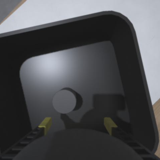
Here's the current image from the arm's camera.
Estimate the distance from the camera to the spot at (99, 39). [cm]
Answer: 20.0
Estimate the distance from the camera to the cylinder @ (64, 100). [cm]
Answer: 15.1
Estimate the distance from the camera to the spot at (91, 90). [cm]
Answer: 19.9
